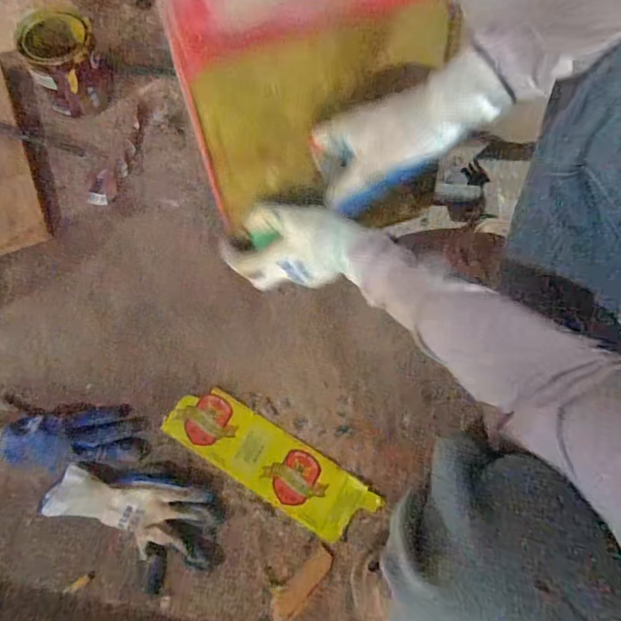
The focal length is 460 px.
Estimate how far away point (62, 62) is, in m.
0.670
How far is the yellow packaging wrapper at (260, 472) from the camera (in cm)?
57.6
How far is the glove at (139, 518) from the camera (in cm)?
53.1
